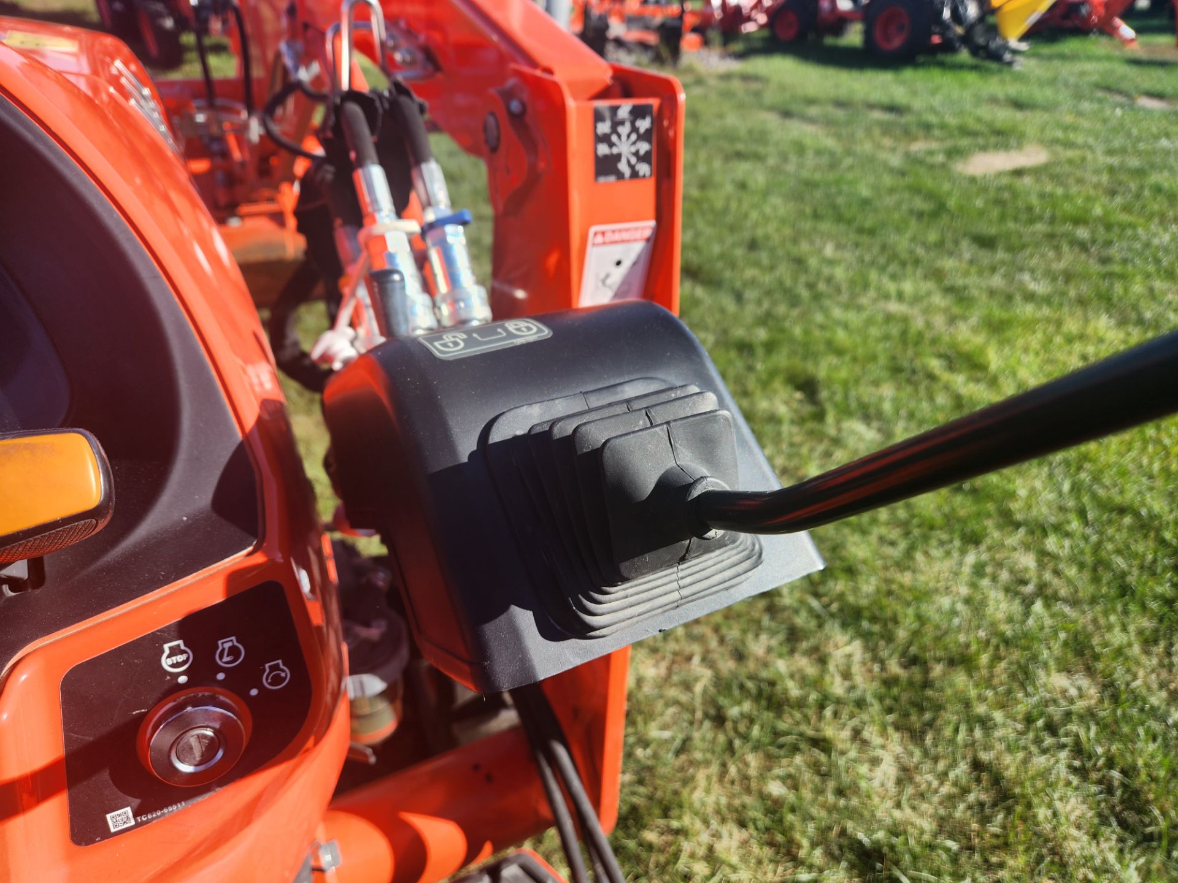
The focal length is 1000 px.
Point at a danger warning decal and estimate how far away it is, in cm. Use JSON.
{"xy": [616, 262], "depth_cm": 103.1}
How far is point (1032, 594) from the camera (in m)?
1.474
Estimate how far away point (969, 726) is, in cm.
129.4
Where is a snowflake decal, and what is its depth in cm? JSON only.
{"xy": [623, 141], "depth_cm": 98.6}
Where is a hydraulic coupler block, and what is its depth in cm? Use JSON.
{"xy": [454, 272], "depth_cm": 94.0}
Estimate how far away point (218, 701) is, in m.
0.734
